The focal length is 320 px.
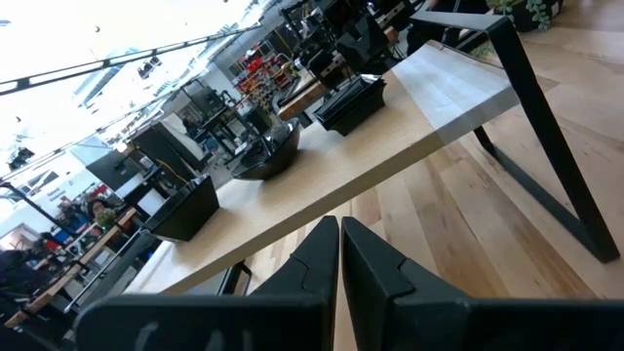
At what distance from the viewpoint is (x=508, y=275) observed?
241 millimetres

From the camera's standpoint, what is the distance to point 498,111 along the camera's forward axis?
0.18 metres

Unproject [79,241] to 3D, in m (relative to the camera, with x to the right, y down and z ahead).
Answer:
(-2.509, 0.673, 3.332)

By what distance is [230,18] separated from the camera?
3280 millimetres

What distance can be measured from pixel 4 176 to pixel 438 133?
4142mm

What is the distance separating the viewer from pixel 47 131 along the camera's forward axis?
3114 mm

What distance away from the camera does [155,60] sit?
3305mm

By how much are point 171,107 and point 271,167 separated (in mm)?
3656

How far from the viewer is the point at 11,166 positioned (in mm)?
3028

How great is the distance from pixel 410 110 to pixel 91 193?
409.0 cm

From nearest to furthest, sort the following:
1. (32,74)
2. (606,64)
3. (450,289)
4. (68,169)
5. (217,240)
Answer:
(450,289) → (217,240) → (606,64) → (32,74) → (68,169)

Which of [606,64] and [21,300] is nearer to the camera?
[606,64]

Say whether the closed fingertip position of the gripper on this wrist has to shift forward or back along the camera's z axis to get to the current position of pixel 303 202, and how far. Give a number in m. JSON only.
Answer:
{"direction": "forward", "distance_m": 0.127}

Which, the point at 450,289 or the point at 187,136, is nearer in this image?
the point at 450,289

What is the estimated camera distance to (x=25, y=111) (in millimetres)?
2910

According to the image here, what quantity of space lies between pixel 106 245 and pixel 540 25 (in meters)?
4.16

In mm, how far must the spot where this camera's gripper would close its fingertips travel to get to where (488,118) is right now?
133

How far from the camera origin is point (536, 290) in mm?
220

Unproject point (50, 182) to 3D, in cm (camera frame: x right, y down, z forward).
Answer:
(-272.8, 4.7, 322.0)

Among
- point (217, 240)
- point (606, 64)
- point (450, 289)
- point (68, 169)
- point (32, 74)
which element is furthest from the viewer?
point (68, 169)

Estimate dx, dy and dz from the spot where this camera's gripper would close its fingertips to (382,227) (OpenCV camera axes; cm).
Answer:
(7.2, 4.0, 27.1)

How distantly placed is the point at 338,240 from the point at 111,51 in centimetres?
380.8

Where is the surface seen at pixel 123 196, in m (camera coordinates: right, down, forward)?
(-2.134, 0.203, 3.497)

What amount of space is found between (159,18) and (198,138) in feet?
4.10

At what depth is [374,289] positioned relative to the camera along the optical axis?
0.07 meters

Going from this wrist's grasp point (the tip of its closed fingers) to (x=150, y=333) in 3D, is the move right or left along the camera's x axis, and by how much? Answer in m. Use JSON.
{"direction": "left", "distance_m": 0.028}

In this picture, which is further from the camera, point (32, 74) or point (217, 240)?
point (32, 74)
